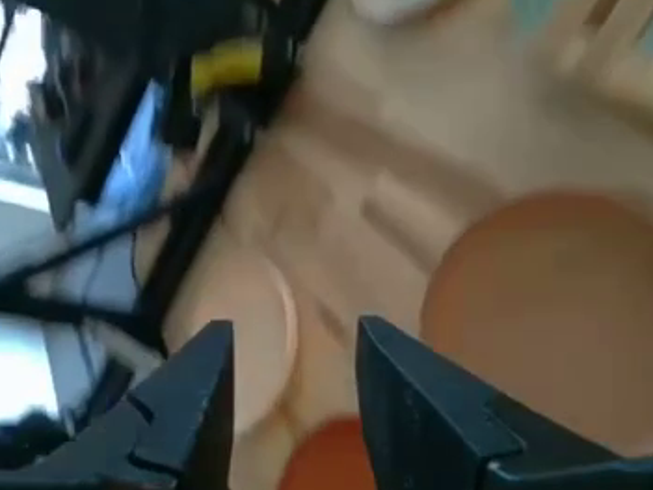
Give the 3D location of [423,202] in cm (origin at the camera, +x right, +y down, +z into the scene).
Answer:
(7.9, -3.6, 52.5)

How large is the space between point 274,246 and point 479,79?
27.5 centimetres

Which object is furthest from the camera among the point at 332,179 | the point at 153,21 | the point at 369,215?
the point at 332,179

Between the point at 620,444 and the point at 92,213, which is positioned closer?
the point at 620,444

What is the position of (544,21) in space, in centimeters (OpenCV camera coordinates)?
(15.9, -16.6, 47.3)

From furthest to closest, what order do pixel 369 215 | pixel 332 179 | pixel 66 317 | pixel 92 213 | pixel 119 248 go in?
pixel 92 213
pixel 119 248
pixel 66 317
pixel 332 179
pixel 369 215

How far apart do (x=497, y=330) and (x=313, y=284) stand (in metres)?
0.206

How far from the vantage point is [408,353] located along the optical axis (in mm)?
92

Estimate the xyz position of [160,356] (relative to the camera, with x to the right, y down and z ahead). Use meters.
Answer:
(-0.226, 0.152, 0.797)

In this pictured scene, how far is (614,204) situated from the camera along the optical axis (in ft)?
1.291

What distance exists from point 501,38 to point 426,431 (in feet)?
1.585

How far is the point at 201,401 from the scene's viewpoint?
7.1cm

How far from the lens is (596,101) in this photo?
1.423ft

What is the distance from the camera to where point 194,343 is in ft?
0.293

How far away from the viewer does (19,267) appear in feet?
2.226

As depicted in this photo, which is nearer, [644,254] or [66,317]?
[644,254]

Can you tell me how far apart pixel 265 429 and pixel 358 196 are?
0.824ft

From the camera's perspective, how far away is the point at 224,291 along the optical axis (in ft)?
2.340

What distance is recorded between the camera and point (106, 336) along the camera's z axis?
755mm

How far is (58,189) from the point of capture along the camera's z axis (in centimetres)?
110.4

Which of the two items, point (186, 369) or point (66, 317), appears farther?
point (66, 317)

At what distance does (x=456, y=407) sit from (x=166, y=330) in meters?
0.777
